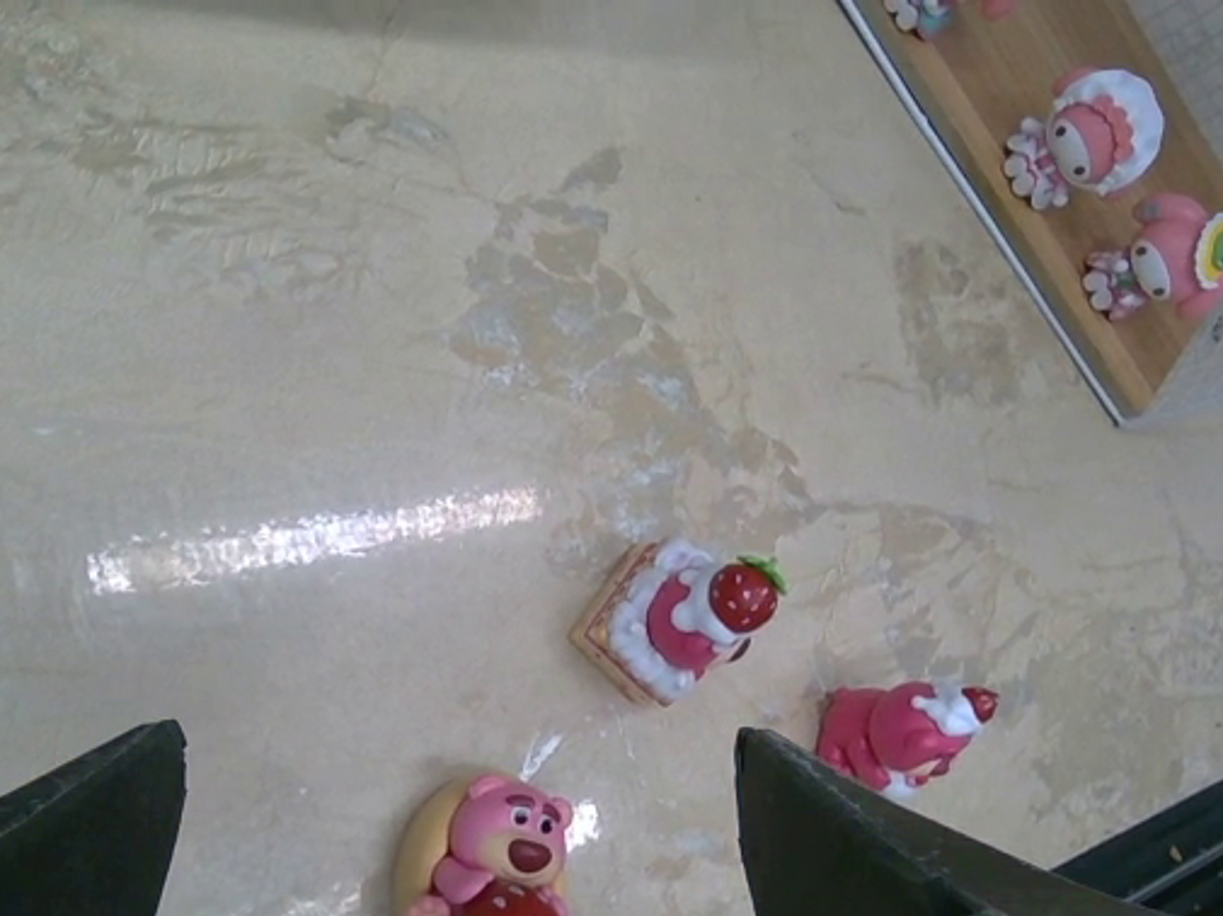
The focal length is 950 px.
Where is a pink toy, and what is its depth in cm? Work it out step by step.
Position in the image: (1103, 134)
Endpoints: (1051, 111), (1133, 183)
Apparent size = √((1133 − 1051)² + (183 − 111)²) = 109 px
Real size ≈ 4.9 cm
Distance = focal length × real size / apparent size = 950 × 4.9 / 109 = 42.7 cm
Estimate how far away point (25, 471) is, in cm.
26.7
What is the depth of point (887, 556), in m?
0.405
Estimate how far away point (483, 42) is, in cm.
35.2
